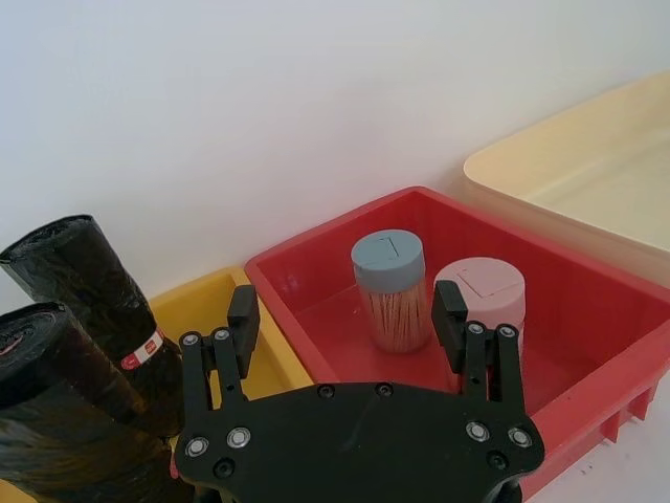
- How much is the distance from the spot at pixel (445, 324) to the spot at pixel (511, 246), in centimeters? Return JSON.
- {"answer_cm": 15.6}
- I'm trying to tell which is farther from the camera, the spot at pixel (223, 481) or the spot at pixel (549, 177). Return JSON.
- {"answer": "spot at pixel (549, 177)"}
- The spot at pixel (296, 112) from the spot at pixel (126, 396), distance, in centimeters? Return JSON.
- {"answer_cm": 24.2}
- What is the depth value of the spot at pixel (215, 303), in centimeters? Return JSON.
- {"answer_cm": 33.2}
